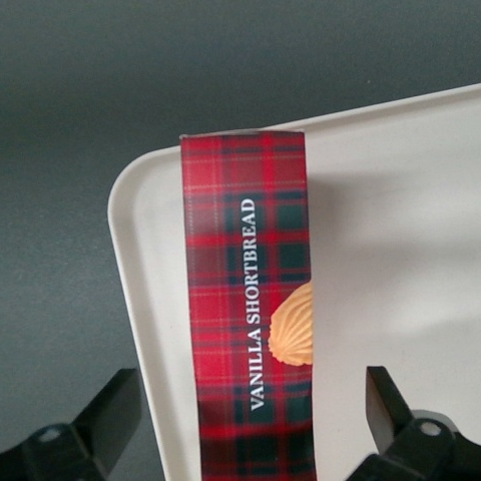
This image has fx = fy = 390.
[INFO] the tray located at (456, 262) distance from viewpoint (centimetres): 23.0
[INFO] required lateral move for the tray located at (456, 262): right
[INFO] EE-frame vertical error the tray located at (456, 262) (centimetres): 3.1 up
